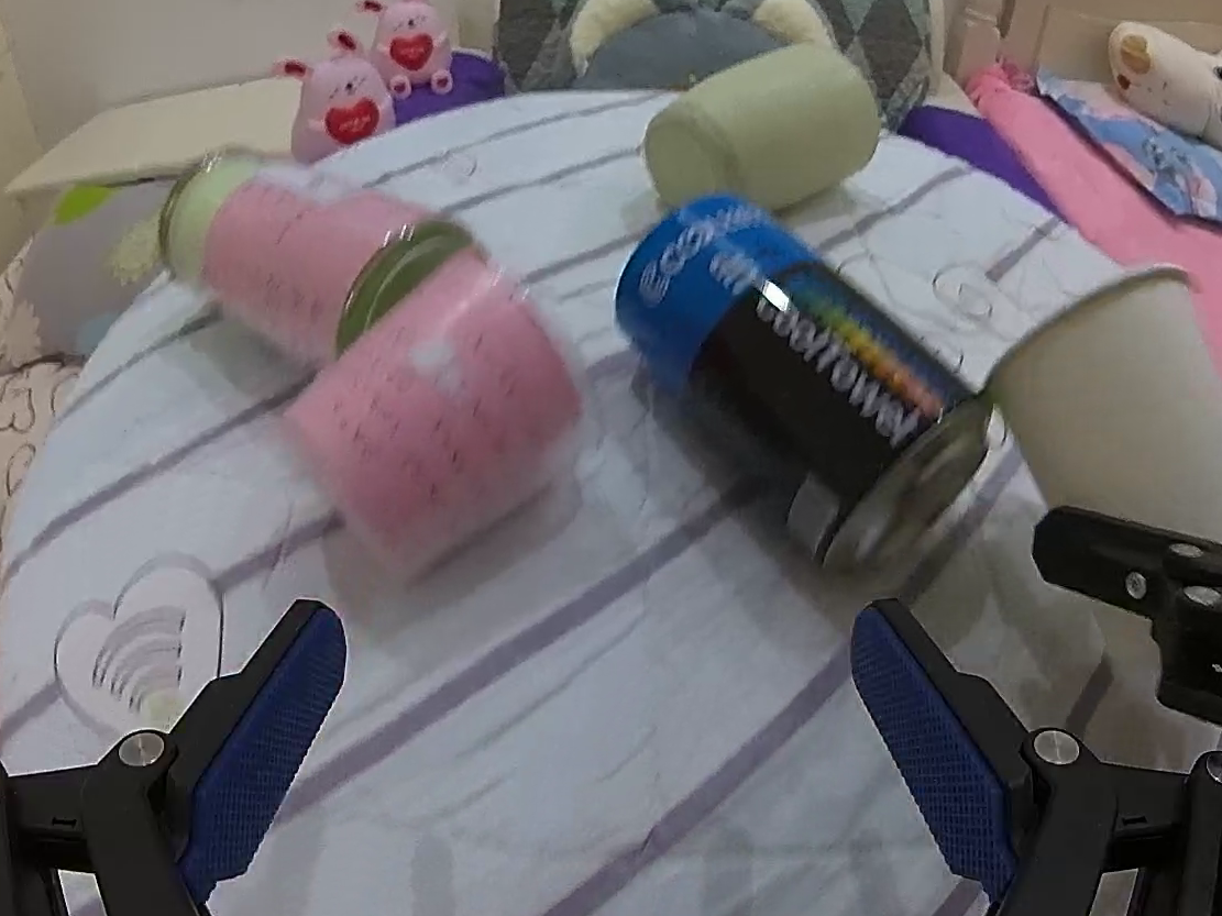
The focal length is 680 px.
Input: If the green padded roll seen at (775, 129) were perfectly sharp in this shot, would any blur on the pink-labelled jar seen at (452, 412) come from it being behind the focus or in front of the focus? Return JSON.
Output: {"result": "in front of the focus"}
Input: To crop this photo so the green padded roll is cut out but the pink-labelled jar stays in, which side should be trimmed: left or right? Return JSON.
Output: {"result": "right"}
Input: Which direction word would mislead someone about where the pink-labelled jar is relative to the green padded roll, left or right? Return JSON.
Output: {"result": "right"}
